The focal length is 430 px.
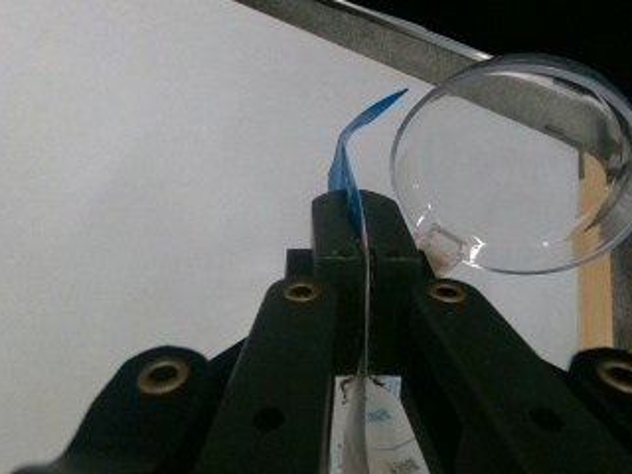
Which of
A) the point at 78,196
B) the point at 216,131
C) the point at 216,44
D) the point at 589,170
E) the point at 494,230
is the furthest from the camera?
the point at 216,44

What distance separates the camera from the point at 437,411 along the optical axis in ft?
0.22

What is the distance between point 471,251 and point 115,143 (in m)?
0.24

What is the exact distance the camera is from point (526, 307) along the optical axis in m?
0.30

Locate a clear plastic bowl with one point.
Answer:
(522, 164)

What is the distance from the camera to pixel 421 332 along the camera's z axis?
2.86 inches

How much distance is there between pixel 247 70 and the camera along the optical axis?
33.8cm

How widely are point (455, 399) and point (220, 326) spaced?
0.665 ft

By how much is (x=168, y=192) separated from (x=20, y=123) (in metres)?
0.10

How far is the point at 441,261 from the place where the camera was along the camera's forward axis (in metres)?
0.18

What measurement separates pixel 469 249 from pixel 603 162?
0.177 ft

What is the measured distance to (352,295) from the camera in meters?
0.09

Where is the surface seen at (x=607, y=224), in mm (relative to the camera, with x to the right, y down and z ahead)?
(95, -4, 138)

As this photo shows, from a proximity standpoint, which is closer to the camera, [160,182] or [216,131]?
[160,182]

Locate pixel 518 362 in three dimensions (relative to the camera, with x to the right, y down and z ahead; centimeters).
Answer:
(2.9, 1.8, 6.1)

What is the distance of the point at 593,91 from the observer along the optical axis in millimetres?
116

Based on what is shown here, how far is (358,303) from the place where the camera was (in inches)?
3.53

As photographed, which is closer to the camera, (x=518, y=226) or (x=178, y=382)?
(x=178, y=382)
